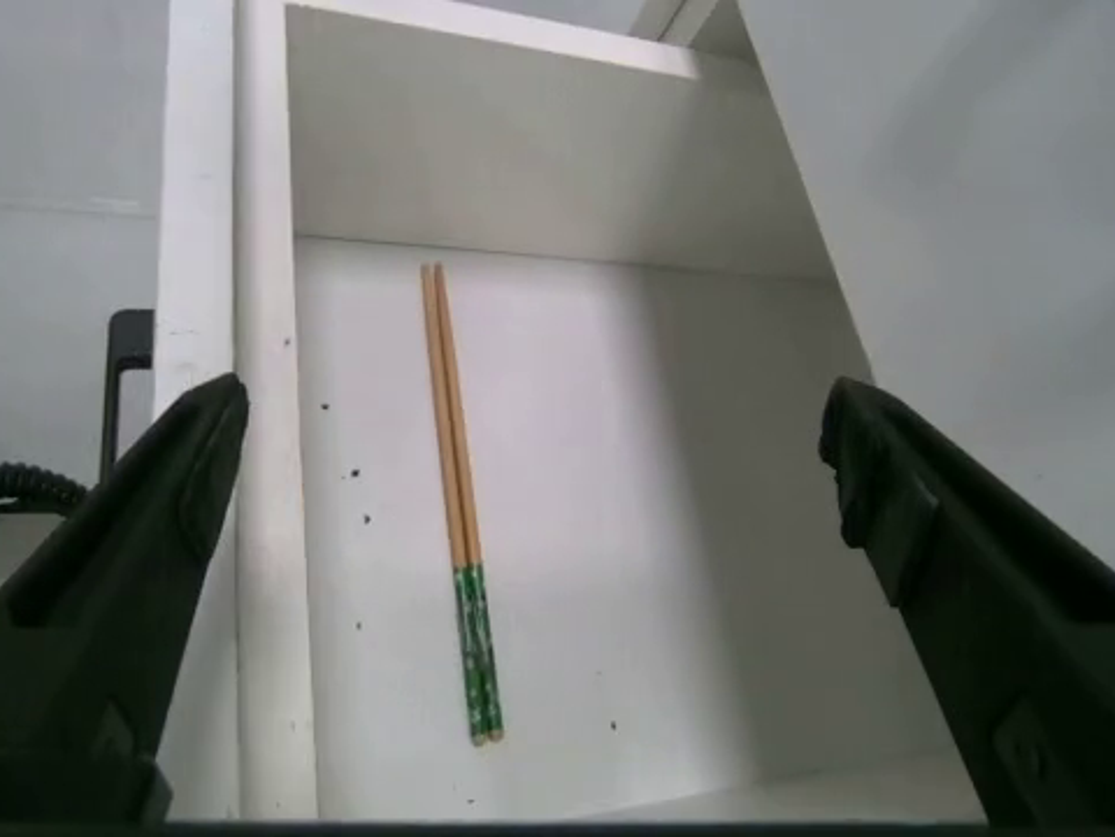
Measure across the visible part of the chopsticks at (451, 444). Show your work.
True span ~ 23.2 cm
Edge pixels: (429, 266), (488, 742)
Span in the image = sqrt((488 - 429)**2 + (742 - 266)**2) = 480 px
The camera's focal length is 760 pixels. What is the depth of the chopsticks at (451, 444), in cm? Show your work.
Depth = focal length * true span / span in the image = 760 * 23.2 / 480 = 36.7 cm
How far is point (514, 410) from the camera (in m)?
0.382
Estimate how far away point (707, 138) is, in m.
0.358
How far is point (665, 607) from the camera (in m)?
0.361
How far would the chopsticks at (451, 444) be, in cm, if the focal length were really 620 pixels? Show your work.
Depth = focal length * true span / span in the image = 620 * 23.2 / 480 = 30.0 cm
